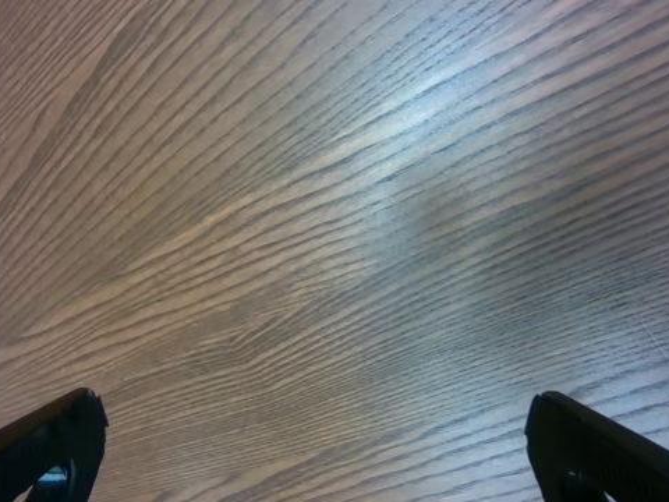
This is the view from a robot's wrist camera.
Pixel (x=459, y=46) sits 8 inches from the camera.
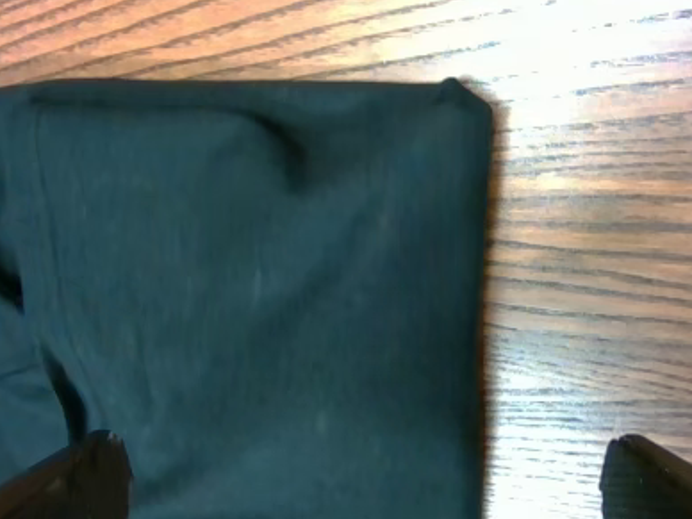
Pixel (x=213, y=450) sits 10 inches from the camera.
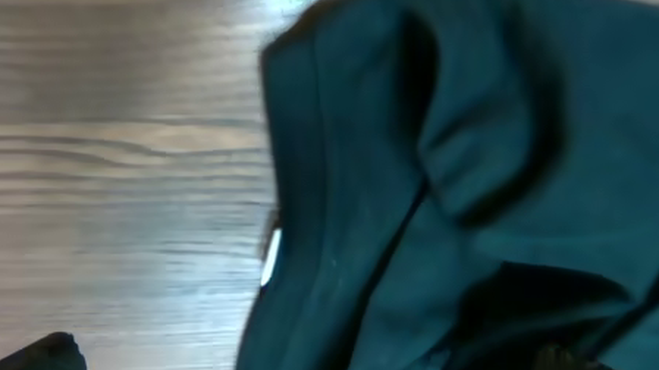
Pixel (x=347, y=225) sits 8 inches from the camera.
